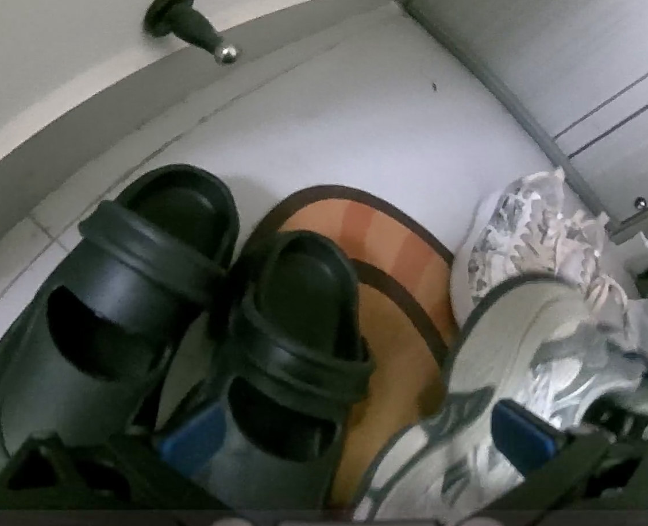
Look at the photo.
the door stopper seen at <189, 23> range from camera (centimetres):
24.6
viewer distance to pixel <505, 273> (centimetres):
41.0
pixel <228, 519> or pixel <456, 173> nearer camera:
pixel <228, 519>
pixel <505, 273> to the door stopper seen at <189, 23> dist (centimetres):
36.5
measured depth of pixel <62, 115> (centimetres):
21.9
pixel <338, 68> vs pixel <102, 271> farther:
pixel <338, 68>
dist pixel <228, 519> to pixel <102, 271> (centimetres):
15.3
